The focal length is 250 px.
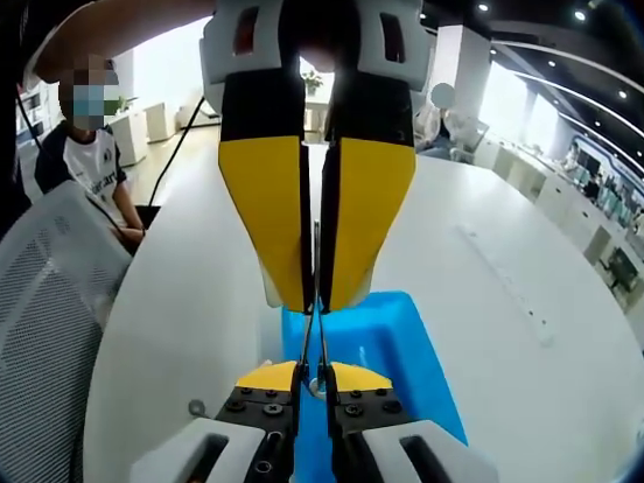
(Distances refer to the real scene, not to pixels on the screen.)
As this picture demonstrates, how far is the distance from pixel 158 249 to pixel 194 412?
0.803 ft

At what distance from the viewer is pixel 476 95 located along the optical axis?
112.00 inches

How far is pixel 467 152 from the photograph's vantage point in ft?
6.193

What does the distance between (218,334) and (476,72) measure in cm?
448.7

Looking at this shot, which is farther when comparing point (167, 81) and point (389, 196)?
point (167, 81)

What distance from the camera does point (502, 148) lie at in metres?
2.156

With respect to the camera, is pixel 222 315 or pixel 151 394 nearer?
pixel 151 394

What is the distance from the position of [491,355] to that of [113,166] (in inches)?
43.43

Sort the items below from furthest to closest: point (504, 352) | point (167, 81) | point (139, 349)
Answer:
point (167, 81) → point (504, 352) → point (139, 349)

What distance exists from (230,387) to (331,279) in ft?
0.608

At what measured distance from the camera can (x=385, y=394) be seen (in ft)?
0.239

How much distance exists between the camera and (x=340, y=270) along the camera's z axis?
6.4 cm

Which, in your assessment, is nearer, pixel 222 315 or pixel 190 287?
pixel 222 315

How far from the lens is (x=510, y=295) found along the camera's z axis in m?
0.303

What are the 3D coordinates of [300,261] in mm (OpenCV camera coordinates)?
(-5, 5, 62)

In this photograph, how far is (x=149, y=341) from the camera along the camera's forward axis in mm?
197

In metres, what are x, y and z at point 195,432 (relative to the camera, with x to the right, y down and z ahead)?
(-0.035, 0.052, 0.046)

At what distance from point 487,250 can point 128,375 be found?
568mm

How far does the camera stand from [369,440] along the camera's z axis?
0.049m

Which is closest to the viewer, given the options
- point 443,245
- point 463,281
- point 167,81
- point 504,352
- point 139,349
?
point 139,349

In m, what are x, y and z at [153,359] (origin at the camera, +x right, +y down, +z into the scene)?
(-0.167, 0.116, 0.182)

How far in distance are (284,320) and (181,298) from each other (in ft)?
0.474

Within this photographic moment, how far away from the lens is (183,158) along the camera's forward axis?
8.259ft
